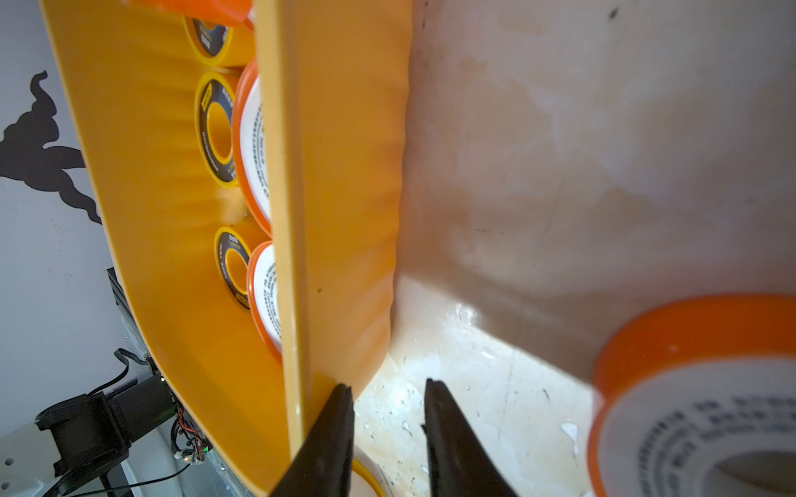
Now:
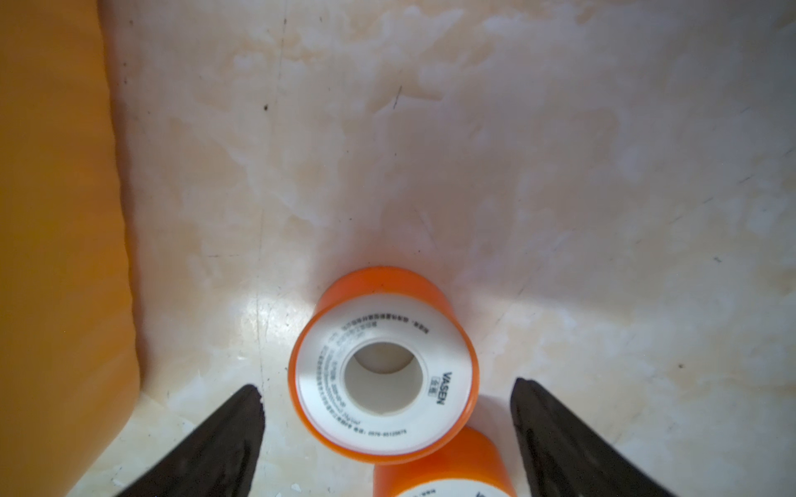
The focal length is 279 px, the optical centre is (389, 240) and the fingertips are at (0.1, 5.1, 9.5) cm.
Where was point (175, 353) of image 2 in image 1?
[418, 323]
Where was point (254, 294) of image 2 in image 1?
[522, 286]
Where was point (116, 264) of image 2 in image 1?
[388, 231]
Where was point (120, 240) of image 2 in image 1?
[396, 202]
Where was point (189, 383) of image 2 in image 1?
[426, 357]
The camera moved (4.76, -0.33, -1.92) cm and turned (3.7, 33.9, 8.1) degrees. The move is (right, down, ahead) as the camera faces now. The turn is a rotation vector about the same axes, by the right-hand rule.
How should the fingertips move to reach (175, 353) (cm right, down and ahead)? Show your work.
Same point in image 1: (418, 323)
Lens distortion: small
Corrected for the turn = (418, 323) rotated by (-3.7, -33.9, -8.1) degrees = (256, 361)
Disparity in x = 256 - 175 = 81 px
Pixels from centre = 256 - 389 = -133 px
Depth = (focal length * move right - pixels from centre * move ahead) / disparity = (279 * 4.76 - (-133) * (-1.92)) / 81 = (1328.04 - 255.36) / 81 = 1072.68 / 81 = 13.2 cm
Right of the camera ≈ -10.1 cm
Down from the camera ≈ 5.1 cm
From the fingertips = (right, down, depth) - fingertips = (-10.1, 5.1, 13.2) - (0.1, 5.1, 9.5) = (-10.2, 0.0, 3.7) cm
Between the fingers? no
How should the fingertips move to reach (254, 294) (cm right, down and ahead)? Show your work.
Same point in image 1: (522, 286)
Lens distortion: small
Corrected for the turn = (522, 286) rotated by (-3.7, -33.9, -8.1) degrees = (355, 294)
Disparity in x = 355 - 254 = 101 px
Pixels from centre = 355 - 389 = -34 px
Depth = (focal length * move right - pixels from centre * move ahead) / disparity = (279 * 4.76 - (-34) * (-1.92)) / 101 = (1328.04 - 65.28) / 101 = 1262.76 / 101 = 12.5 cm
Right of the camera = (x - centre x) * depth / focal length = (254 - 389) * 12.5 / 279 = -6.0 cm
Down from the camera = (y - centre y) * depth / focal length = (294 - 240) * 12.5 / 279 = 2.4 cm
From the fingertips = (right, down, depth) - fingertips = (-6.0, 2.4, 12.5) - (0.1, 5.1, 9.5) = (-6.1, -2.7, 3.0) cm
Between the fingers? no
